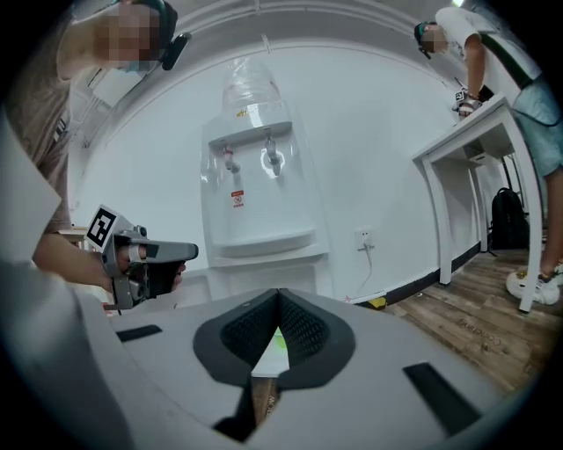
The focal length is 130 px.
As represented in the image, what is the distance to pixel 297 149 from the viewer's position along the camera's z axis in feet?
1.032

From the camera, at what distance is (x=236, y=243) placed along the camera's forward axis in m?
0.270

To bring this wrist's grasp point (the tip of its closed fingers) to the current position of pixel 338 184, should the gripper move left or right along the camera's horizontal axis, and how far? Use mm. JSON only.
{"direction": "right", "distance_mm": 269}

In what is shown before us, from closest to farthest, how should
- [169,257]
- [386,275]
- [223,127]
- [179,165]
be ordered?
[169,257], [223,127], [386,275], [179,165]

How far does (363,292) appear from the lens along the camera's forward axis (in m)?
0.539

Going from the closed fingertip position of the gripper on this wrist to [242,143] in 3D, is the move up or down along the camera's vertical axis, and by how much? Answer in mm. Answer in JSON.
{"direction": "up", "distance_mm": 293}

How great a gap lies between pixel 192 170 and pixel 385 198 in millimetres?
1037

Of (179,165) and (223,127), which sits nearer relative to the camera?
(223,127)

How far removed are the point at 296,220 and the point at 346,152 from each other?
1.739 ft

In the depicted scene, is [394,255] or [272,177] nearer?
[272,177]

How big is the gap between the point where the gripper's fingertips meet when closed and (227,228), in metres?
0.270

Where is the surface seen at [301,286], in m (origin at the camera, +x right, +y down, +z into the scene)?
(0.052, 0.166, 0.334)

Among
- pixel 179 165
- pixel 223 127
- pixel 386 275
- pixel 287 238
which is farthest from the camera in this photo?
pixel 179 165

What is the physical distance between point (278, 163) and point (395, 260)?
2.315 ft

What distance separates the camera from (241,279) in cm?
34.3

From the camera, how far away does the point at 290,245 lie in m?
0.278

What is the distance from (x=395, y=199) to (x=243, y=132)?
0.741 metres

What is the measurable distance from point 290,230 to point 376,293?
0.595 m

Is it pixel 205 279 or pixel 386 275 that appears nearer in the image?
pixel 205 279

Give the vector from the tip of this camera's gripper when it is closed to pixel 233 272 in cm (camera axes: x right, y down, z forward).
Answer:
(-12.6, 7.9, 23.5)

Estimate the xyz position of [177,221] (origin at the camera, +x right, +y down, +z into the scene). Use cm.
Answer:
(-51.9, -1.5, 56.1)

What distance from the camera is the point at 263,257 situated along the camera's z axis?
292mm

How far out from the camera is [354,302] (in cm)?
53.2

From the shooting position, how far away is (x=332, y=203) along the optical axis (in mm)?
574

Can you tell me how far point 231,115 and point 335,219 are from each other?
1.825ft

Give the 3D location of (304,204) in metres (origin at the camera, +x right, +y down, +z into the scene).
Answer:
(0.056, -0.051, 0.321)

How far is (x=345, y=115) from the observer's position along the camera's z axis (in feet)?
1.972
